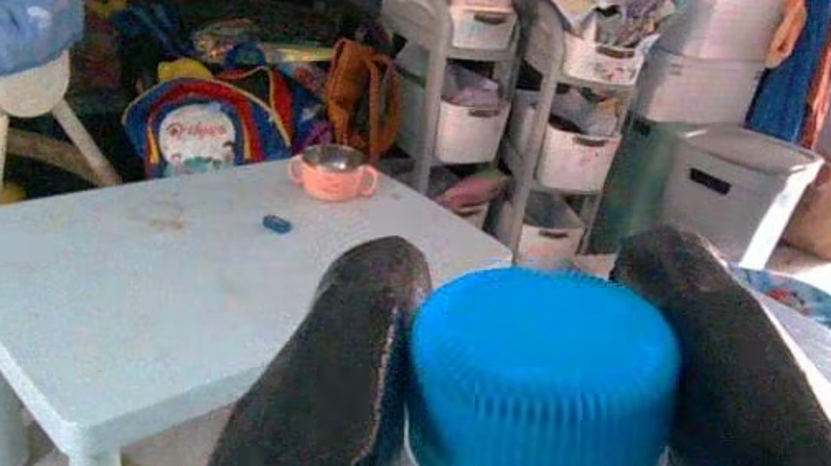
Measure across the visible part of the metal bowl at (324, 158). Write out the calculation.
Actual span ~ 10.9 cm
Edge pixels: (302, 158), (365, 158)
Span in pixels = 365 - 302 = 63 px
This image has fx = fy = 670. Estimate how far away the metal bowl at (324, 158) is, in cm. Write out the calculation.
Distance from the camera = focal length * actual span / span in pixels = 670 * 10.9 / 63 = 115.9 cm
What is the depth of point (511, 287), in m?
0.080
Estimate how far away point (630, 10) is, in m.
1.452
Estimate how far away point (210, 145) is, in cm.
130.9
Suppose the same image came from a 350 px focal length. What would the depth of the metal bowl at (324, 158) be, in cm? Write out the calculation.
Distance from the camera = focal length * actual span / span in pixels = 350 * 10.9 / 63 = 60.6 cm
